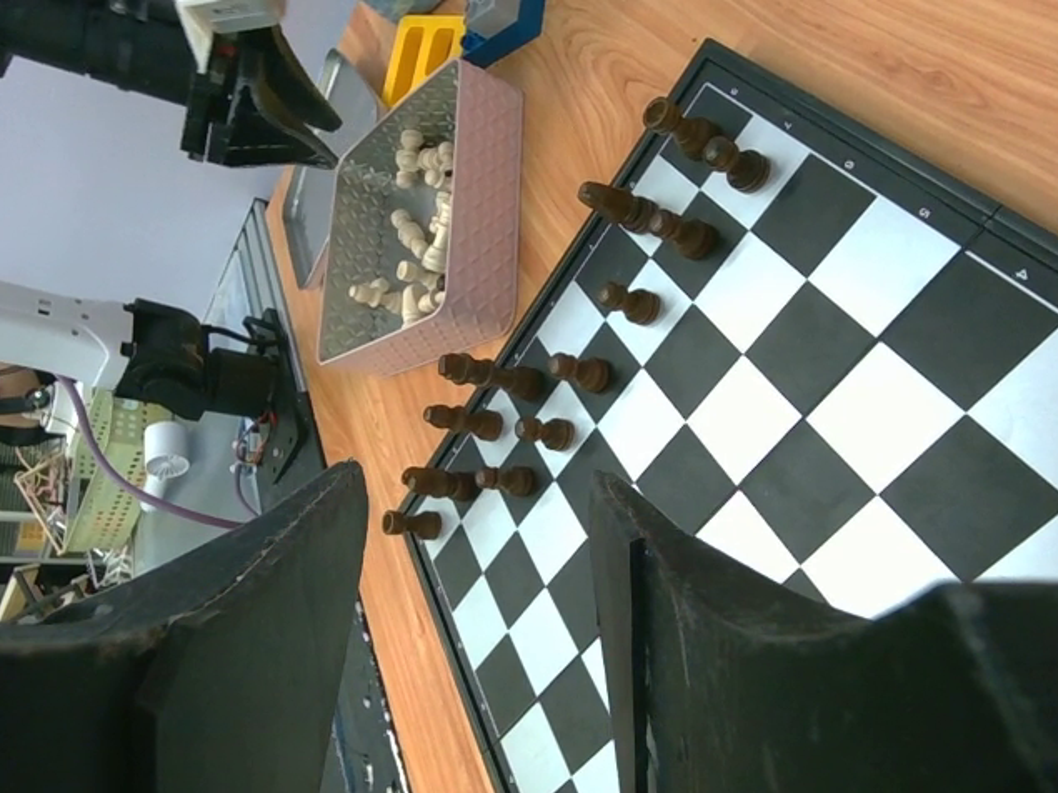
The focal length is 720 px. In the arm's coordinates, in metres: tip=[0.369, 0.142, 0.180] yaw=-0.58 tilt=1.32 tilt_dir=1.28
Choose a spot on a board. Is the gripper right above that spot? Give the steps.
Board: pixel (905, 403)
Spot straight below the gripper: (812, 534)
Gap right in the picture ≈ 0.037 m
Gap up in the picture ≈ 0.037 m
Picture right, in the arm's axes = (cos(yaw), sin(yaw)) = (cos(-0.58), sin(-0.58)) = (0.836, -0.548)
Picture up, in the arm's axes = (-sin(yaw), cos(yaw)) = (0.548, 0.836)
Move = gap right × picture right + gap up × picture up = 0.037 × (0.836, -0.548) + 0.037 × (0.548, 0.836) = (0.051, 0.011) m
Goal = tip + move = (0.369, 0.142) + (0.051, 0.011) = (0.420, 0.153) m
Length of the move = √(0.051² + 0.011²) = 0.052 m
Lined up (within 0.02 m)? 0.052 ≥ 0.02, so no
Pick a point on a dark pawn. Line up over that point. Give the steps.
Dark pawn: pixel (585, 374)
Spot straight below the gripper: (812, 534)
Gap right in the picture ≈ -0.093 m
Gap up in the picture ≈ 0.081 m
Picture right, in the arm's axes = (cos(yaw), sin(yaw)) = (cos(-0.58), sin(-0.58)) = (0.836, -0.548)
Picture up, in the arm's axes = (-sin(yaw), cos(yaw)) = (0.548, 0.836)
Move = gap right × picture right + gap up × picture up = -0.093 × (0.836, -0.548) + 0.081 × (0.548, 0.836) = (-0.033, 0.119) m
Goal = tip + move = (0.369, 0.142) + (-0.033, 0.119) = (0.336, 0.261) m
Length of the move = √((-0.033)² + 0.119²) = 0.123 m
Lined up before the move (within 0.02 m)? 0.123 ≥ 0.02, so no
